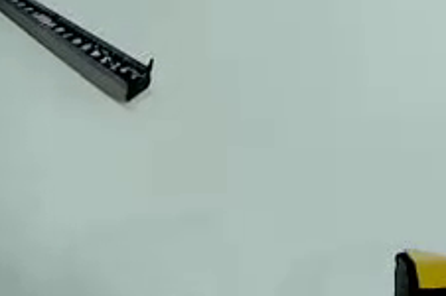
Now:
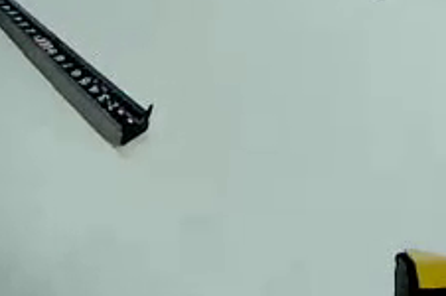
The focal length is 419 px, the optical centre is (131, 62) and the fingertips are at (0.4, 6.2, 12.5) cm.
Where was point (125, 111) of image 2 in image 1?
[128, 69]
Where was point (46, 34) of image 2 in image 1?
[43, 11]
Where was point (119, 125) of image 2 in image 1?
[123, 82]
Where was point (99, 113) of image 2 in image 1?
[102, 74]
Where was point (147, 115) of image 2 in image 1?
[148, 70]
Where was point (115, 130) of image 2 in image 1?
[119, 87]
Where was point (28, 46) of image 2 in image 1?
[27, 22]
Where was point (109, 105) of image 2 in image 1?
[111, 65]
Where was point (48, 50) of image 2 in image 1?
[47, 24]
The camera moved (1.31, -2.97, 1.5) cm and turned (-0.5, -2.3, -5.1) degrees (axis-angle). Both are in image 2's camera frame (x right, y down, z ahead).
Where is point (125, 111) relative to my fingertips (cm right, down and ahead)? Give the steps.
In image 1: (128, 69)
Lens distortion: small
Without the rotation = (128, 69) rotated by (0.5, 2.3, 5.1) degrees = (144, 66)
Disparity in y = 66 - 111 = -45 px
Pixels from centre = 66 - 62 = 4 px
Depth = (focal length * move down - pixels from centre * move ahead) / disparity = (419 * (-2.97) - 4 * 1.5) / (-45) = (-1244.43 - 6) / (-45) = -1250.43 / (-45) = 27.8 cm
Right of the camera = (x - centre x) * depth / focal length = (125 - 131) * 27.8 / 419 = -0.4 cm
Down from the camera = (y - centre y) * depth / focal length = (111 - 62) * 27.8 / 419 = 3.3 cm
Offset = (right, down, depth) - fingertips = (-0.4, 3.3, 27.8) - (0.4, 6.2, 12.5) = (-0.8, -2.9, 15.3) cm
Would closing now pinch that exact spot? no
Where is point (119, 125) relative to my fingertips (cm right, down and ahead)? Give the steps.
In image 1: (123, 82)
Lens distortion: small
Without the rotation = (123, 82) rotated by (0.5, 2.3, 5.1) degrees = (138, 78)
Disparity in y = 78 - 125 = -47 px
Pixels from centre = 78 - 62 = 16 px
Depth = (focal length * move down - pixels from centre * move ahead) / disparity = (419 * (-2.97) - 16 * 1.5) / (-47) = (-1244.43 - 24) / (-47) = -1268.43 / (-47) = 27.0 cm
Right of the camera = (x - centre x) * depth / focal length = (119 - 131) * 27.0 / 419 = -0.8 cm
Down from the camera = (y - centre y) * depth / focal length = (125 - 62) * 27.0 / 419 = 4.1 cm
Offset = (right, down, depth) - fingertips = (-0.8, 4.1, 27.0) - (0.4, 6.2, 12.5) = (-1.2, -2.1, 14.5) cm
Would closing now pinch that exact spot? no
